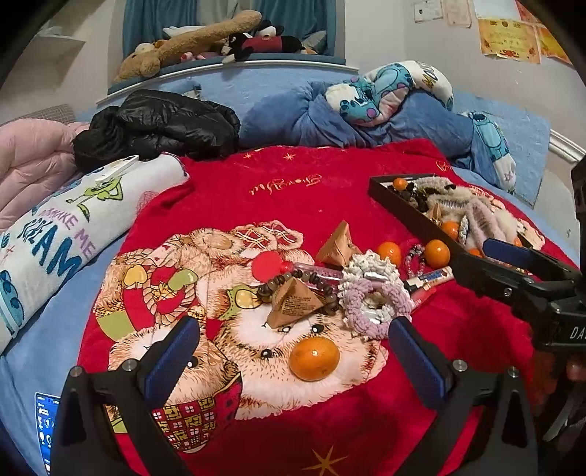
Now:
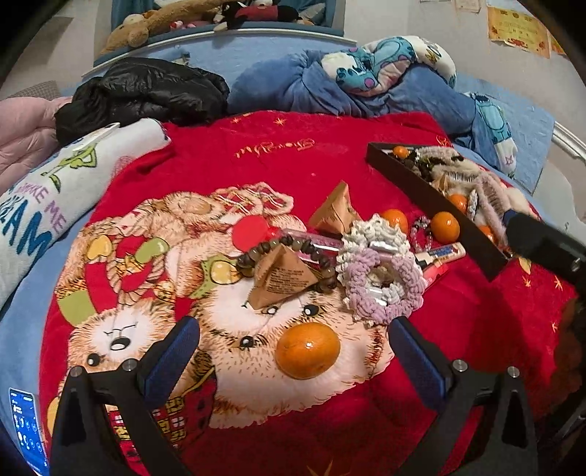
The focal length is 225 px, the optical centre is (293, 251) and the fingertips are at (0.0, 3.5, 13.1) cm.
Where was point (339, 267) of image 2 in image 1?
[340, 293]
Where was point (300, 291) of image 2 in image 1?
[308, 313]
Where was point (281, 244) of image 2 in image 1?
[293, 277]
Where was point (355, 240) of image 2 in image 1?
[352, 271]
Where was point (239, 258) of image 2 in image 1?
[259, 287]
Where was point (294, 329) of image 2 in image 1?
[303, 342]
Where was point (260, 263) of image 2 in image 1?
[276, 291]
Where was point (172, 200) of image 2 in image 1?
[197, 236]
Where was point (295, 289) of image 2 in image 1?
[304, 312]
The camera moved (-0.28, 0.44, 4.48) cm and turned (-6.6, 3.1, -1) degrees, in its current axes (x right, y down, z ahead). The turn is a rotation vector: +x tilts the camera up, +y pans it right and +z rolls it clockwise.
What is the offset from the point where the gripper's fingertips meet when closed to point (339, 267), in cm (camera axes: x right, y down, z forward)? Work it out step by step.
In image 1: (340, 293)
Lens distortion: too large to triangulate
Estimated depth: about 18.1 cm
Right of the camera = (x - centre x) * depth / focal length = (339 - 293) * 18.1 / 225 = 3.7 cm
Down from the camera = (y - centre y) * depth / focal length = (267 - 251) * 18.1 / 225 = 1.3 cm
From the fingertips = (right, down, depth) - fingertips = (3.7, 1.3, 18.1) - (0.0, 3.5, 13.1) = (3.7, -2.2, 5.0) cm
Would closing now pinch that exact spot? no
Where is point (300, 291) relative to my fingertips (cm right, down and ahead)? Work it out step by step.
In image 1: (308, 313)
Lens distortion: small
Without the rotation = (308, 313) rotated by (6.6, -3.1, 1) degrees = (295, 286)
Shift in x = 295 - 300 = -5 px, too small to triangulate
Estimated depth: about 17.1 cm
Right of the camera = (x - centre x) * depth / focal length = (300 - 293) * 17.1 / 225 = 0.5 cm
Down from the camera = (y - centre y) * depth / focal length = (291 - 251) * 17.1 / 225 = 3.0 cm
From the fingertips = (right, down, depth) - fingertips = (0.5, 3.0, 17.1) - (0.0, 3.5, 13.1) = (0.5, -0.5, 4.0) cm
Would closing now pinch that exact spot? no
